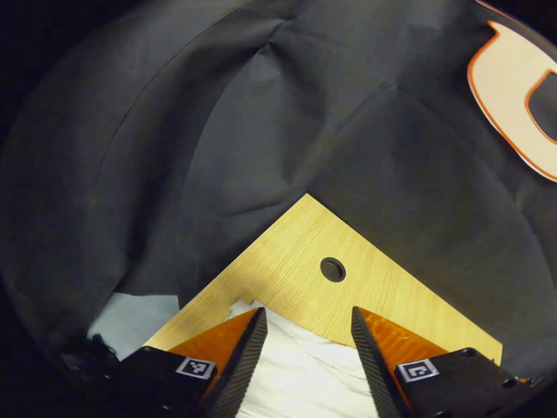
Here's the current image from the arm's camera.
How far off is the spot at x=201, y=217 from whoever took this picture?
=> 16.3 inches
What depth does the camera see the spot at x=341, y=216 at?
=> 18.8 inches
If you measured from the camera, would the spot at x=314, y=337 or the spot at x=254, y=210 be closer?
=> The spot at x=314, y=337
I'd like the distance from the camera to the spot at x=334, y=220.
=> 18.7 inches
